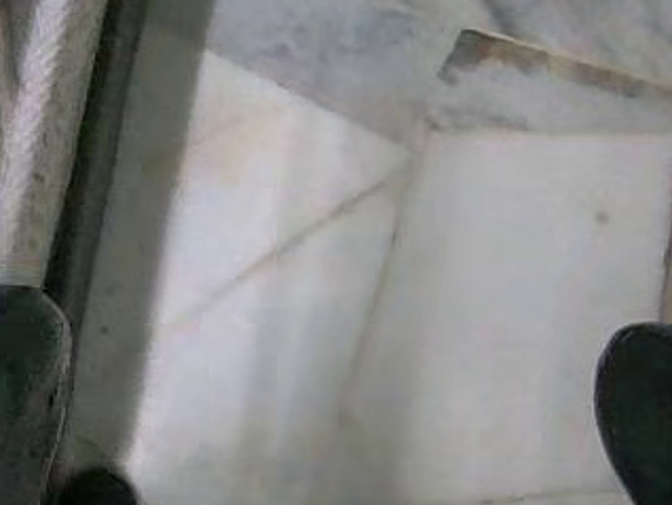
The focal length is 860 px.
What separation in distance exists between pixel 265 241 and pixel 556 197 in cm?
24.4

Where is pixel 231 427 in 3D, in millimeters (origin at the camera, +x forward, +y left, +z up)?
(645, 79, -135)

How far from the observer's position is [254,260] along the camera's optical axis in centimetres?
66.7

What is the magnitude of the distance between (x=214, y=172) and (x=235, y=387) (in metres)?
0.168

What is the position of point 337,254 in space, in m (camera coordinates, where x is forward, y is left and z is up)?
(0.679, -0.001, -0.003)

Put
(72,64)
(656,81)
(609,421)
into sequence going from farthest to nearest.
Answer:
(656,81) > (72,64) > (609,421)

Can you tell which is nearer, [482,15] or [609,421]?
[609,421]

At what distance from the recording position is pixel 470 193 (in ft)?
2.317

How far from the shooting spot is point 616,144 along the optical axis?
0.735 m

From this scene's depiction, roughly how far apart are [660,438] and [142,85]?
0.623m

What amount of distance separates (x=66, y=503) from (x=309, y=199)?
11.53 inches

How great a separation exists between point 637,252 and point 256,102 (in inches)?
13.18

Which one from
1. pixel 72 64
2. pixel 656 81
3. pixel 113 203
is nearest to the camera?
pixel 72 64

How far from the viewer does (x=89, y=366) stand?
0.633m

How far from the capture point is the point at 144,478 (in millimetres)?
632

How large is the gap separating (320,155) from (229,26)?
0.125 meters

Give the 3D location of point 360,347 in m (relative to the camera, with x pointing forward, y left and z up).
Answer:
(0.673, -0.019, -0.076)

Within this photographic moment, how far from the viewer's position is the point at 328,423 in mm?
661

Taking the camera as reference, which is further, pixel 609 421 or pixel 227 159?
pixel 227 159

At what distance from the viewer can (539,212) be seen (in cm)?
71.5

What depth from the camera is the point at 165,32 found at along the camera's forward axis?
26.66 inches

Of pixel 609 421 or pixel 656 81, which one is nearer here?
pixel 609 421

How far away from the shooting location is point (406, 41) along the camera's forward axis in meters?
0.714
